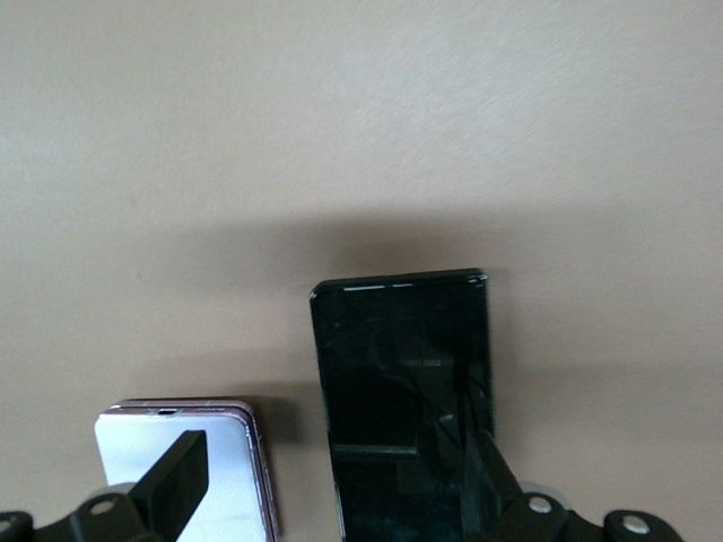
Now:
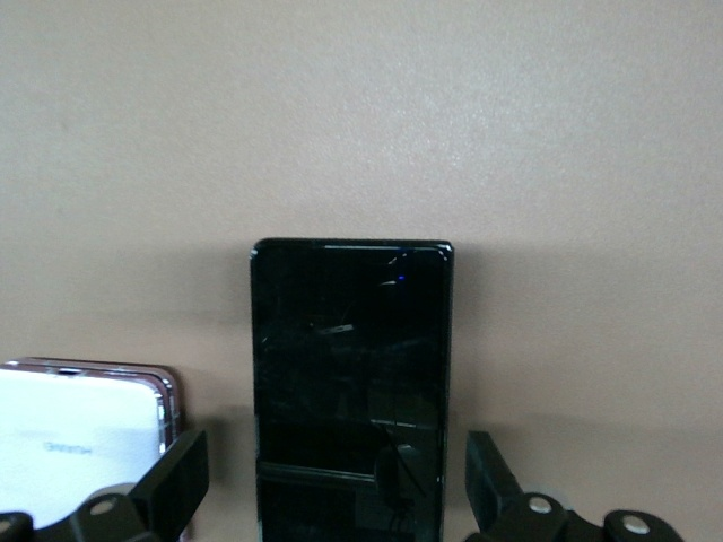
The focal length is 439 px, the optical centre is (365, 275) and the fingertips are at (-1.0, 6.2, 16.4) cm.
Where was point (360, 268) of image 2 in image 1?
[406, 302]
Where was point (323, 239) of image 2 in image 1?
[372, 278]
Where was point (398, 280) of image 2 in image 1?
[439, 311]
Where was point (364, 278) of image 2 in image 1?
[410, 310]
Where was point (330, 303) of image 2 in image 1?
[383, 334]
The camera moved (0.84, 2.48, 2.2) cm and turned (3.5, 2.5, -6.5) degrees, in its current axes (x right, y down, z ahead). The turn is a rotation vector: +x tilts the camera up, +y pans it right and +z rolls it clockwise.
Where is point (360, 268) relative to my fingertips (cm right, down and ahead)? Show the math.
Same point in image 1: (406, 302)
Lens distortion: small
With the camera's turn undone = (406, 302) rotated by (-3.5, -2.5, 6.5) degrees = (382, 332)
Shift in y = 332 − 268 = 64 px
Pixels from centre = 332 − 275 = 57 px
Depth = (focal length × move down − pixels from centre × move ahead) ÷ shift = (439 × 2.48 − 57 × 2.2) ÷ 64 = (1088.72 − 125.4) ÷ 64 = 963.32 ÷ 64 = 15.1 cm
Right of the camera = (x − centre x) × depth ÷ focal length = (360 − 365) × 15.1 ÷ 439 = -0.2 cm
Down from the camera = (y − centre y) × depth ÷ focal length = (268 − 275) × 15.1 ÷ 439 = -0.2 cm
From the fingertips = (right, down, depth) − fingertips = (-0.2, -0.2, 15.1) − (-1.0, 6.2, 16.4) = (0.8, -6.4, -1.3) cm
Between the fingers? no
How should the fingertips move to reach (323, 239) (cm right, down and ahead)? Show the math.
Same point in image 1: (372, 278)
Lens distortion: small
With the camera's turn undone = (372, 278) rotated by (-3.5, -2.5, 6.5) degrees = (351, 305)
Shift in y = 305 − 239 = 66 px
Pixels from centre = 305 − 275 = 30 px
Depth = (focal length × move down − pixels from centre × move ahead) ÷ shift = (439 × 2.48 − 30 × 2.2) ÷ 66 = (1088.72 − 66) ÷ 66 = 1022.72 ÷ 66 = 15.5 cm
Right of the camera = (x − centre x) × depth ÷ focal length = (323 − 365) × 15.5 ÷ 439 = -1.5 cm
Down from the camera = (y − centre y) × depth ÷ focal length = (239 − 275) × 15.5 ÷ 439 = -1.3 cm
From the fingertips = (right, down, depth) − fingertips = (-1.5, -1.3, 15.5) − (-1.0, 6.2, 16.4) = (-0.5, -7.5, -0.9) cm
Between the fingers? no
